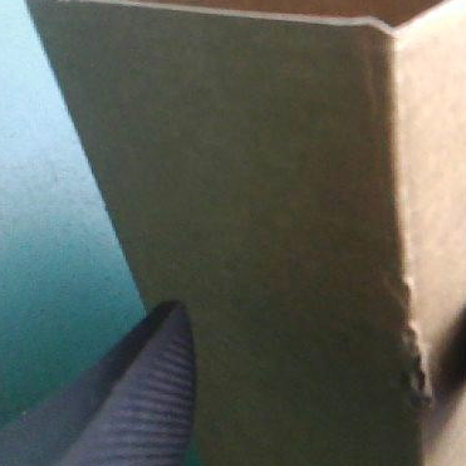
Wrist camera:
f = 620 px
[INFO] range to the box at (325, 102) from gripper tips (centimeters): 5.4
